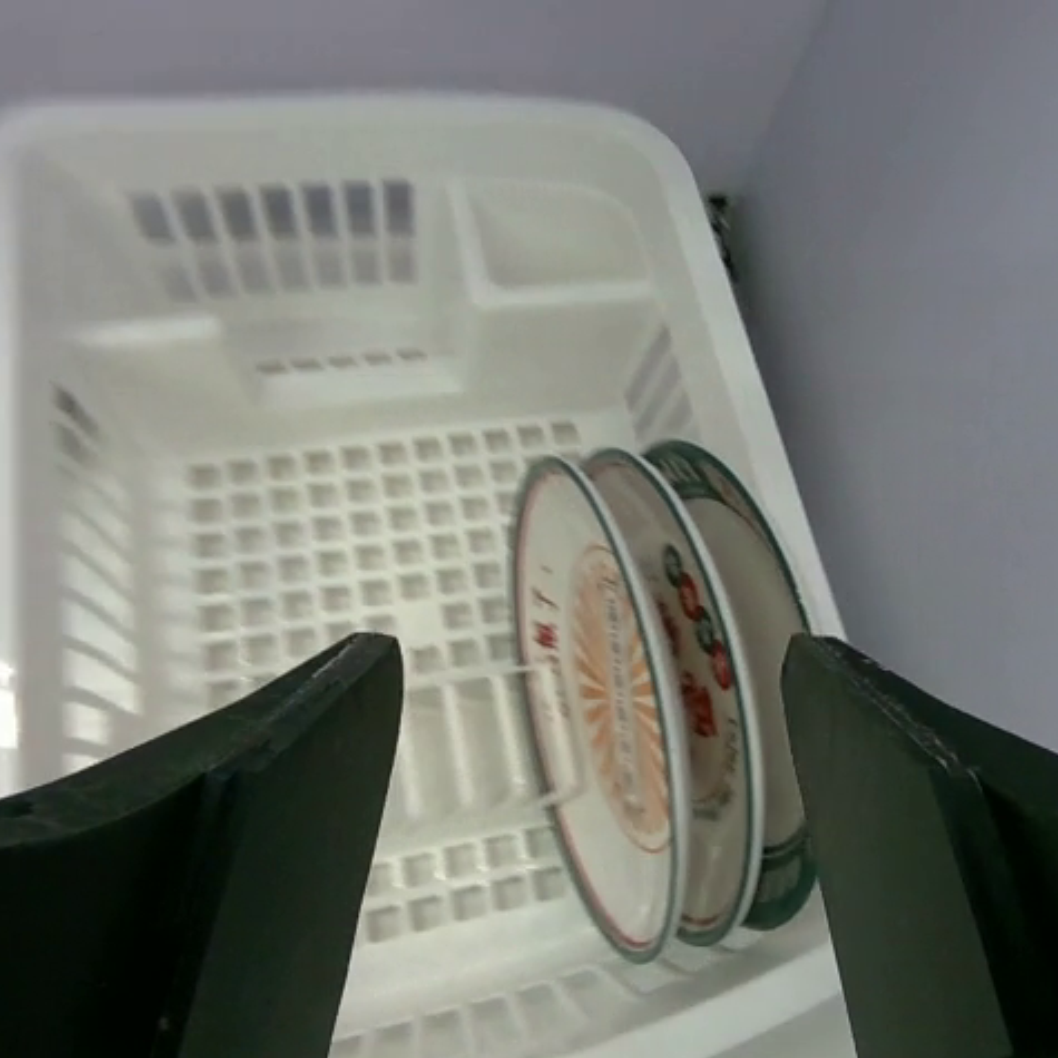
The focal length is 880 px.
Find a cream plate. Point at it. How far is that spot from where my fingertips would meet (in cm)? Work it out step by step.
Where the fingertips would meet: pixel (589, 654), depth ≈ 14.9 cm
Cream plate: pixel (673, 562), depth ≈ 29.5 cm
Ahead = object depth − fingertip depth = 29.5 − 14.9 = 14.6 cm
Right of the fingertips ≈ 2.8 cm
Down from the fingertips ≈ -1.0 cm
Total distance = √(ahead² + right² + down²) = √(14.6² + 2.8² + (-1.0)²) = 14.9 cm
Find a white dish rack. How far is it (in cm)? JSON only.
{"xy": [281, 335], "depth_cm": 49.1}
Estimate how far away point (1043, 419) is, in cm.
37.7
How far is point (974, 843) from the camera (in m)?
0.075
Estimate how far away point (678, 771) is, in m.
0.268
